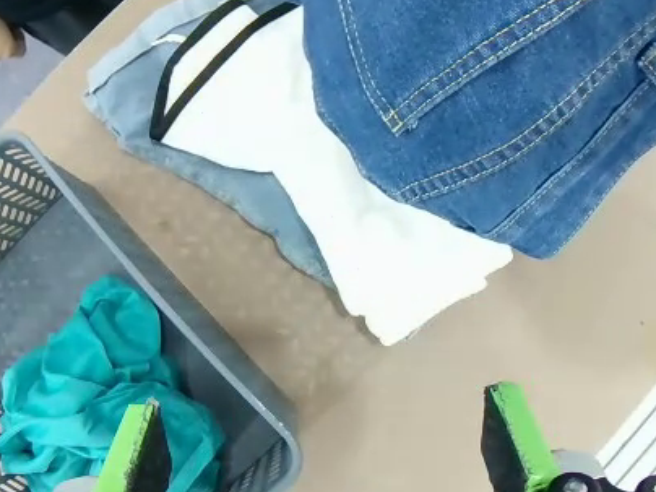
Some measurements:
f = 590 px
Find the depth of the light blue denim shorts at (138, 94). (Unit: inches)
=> 18.1 inches.
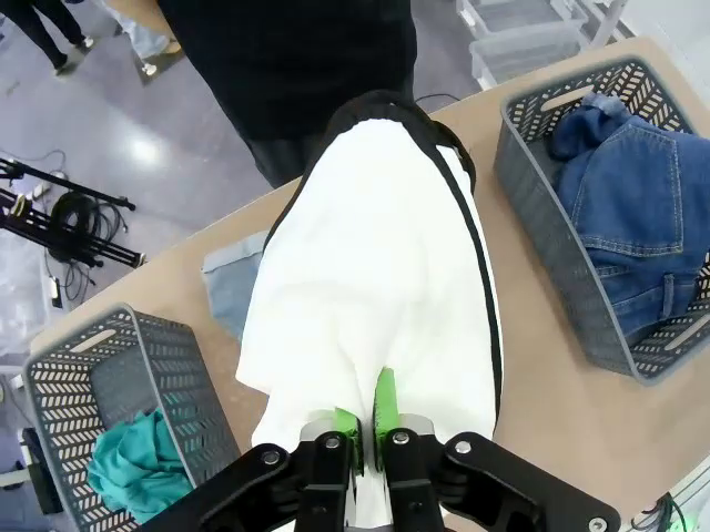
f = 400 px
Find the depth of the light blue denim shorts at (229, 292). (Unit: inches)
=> 17.7 inches.
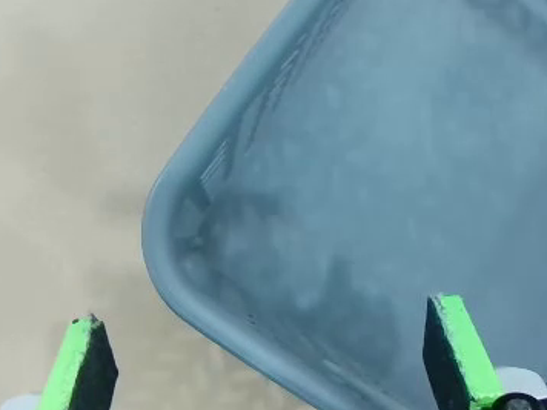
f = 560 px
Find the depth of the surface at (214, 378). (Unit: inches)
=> 9.7 inches.
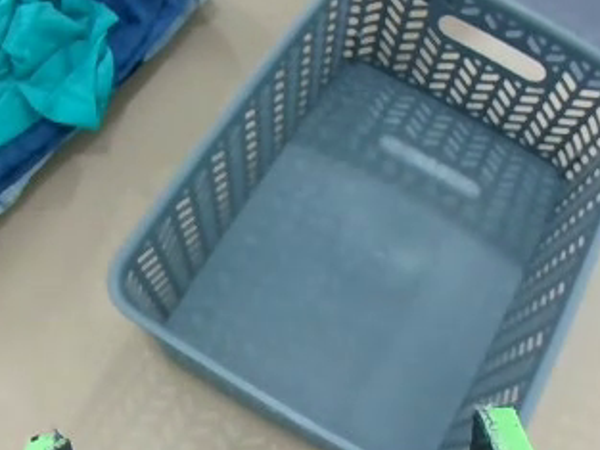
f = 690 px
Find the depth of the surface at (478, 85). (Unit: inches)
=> 20.0 inches.
